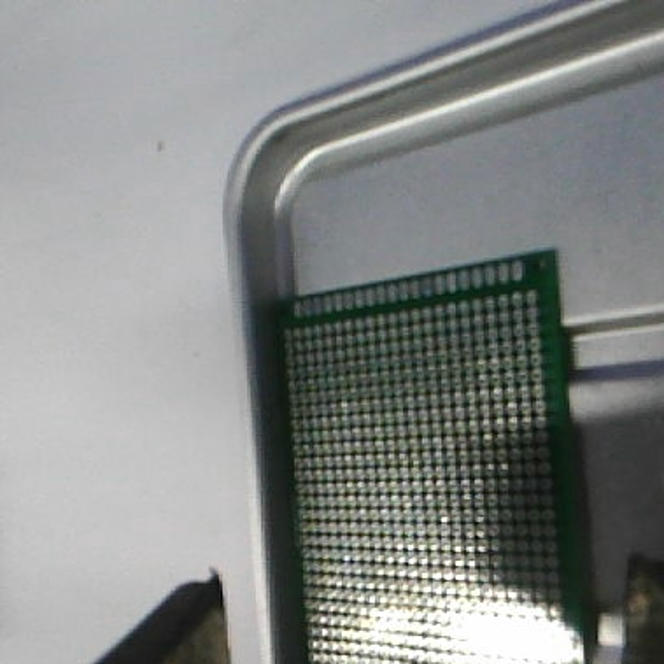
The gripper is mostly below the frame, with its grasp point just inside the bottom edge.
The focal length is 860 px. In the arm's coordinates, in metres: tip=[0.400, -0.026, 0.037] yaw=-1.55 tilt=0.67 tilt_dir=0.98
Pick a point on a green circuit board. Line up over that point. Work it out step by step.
Green circuit board: pixel (435, 500)
Going straight down, the gripper lands at: (531, 593)
Gap right in the picture ≈ -0.019 m
Gap up in the picture ≈ 0.014 m
Picture right, in the arm's axes = (cos(yaw), sin(yaw)) = (cos(-1.55), sin(-1.55)) = (0.021, -1.000)
Picture up, in the arm's axes = (-sin(yaw), cos(yaw)) = (1.000, 0.021)
Move = gap right × picture right + gap up × picture up = -0.019 × (0.021, -1.000) + 0.014 × (1.000, 0.021) = (0.014, 0.019) m
Goal = tip + move = (0.400, -0.026) + (0.014, 0.019) = (0.414, -0.007) m
Distance to move = √(0.014² + 0.019²) = 0.024 m
Already lined up (within 0.02 m)? 0.024 ≥ 0.02, so no
